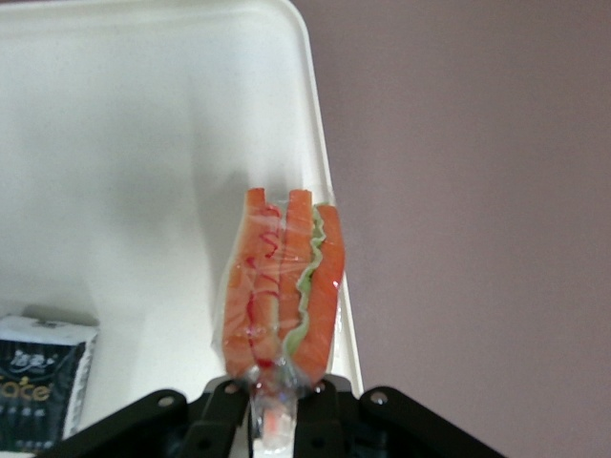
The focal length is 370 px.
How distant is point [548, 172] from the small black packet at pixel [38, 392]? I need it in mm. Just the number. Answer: 377
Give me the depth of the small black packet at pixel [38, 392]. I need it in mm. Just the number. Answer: 212
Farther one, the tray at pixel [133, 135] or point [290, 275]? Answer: tray at pixel [133, 135]
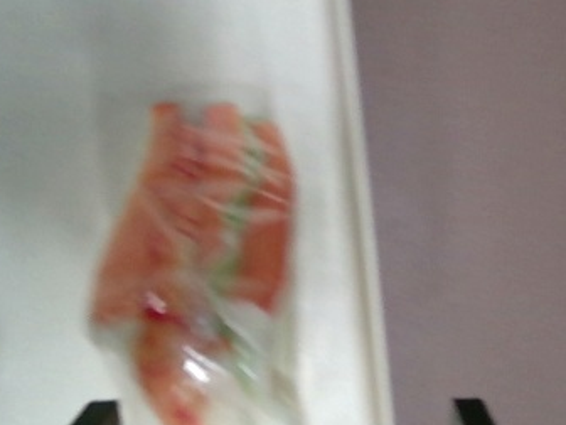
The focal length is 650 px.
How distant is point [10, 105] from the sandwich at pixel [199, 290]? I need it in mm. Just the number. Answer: 97
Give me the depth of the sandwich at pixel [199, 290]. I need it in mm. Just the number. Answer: 210
